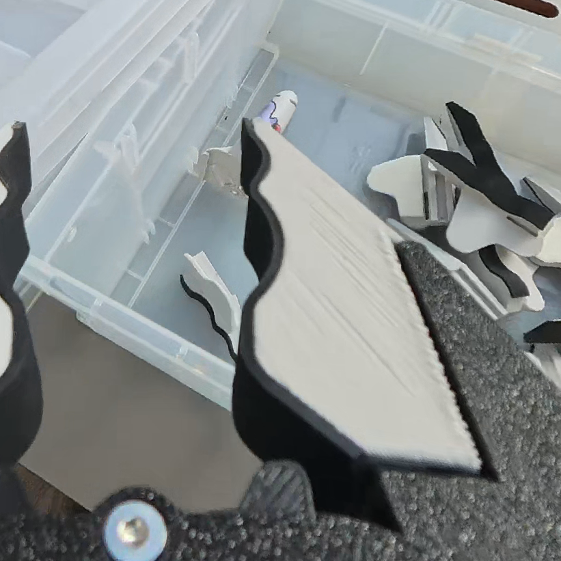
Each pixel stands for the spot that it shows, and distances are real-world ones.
distance from the point at (197, 188) to the point at (393, 186) is roughly 15.6 centimeters
The point at (197, 188) sits 45.4 centimeters from the camera.
Between the point at (298, 430) and the point at (124, 426), the nearer to the camera turns out to be the point at (298, 430).
From the camera's viewpoint, the farther of the point at (134, 120) and the point at (322, 247) is the point at (134, 120).
The straight-line distance between the point at (298, 430) and the point at (124, 426) is 35.6 centimeters.
The 3D distance between the point at (134, 120) and the point at (309, 396) comes to 25.4 centimeters.
The z-distance from the camera to the point at (309, 396) is 7.5 centimeters.
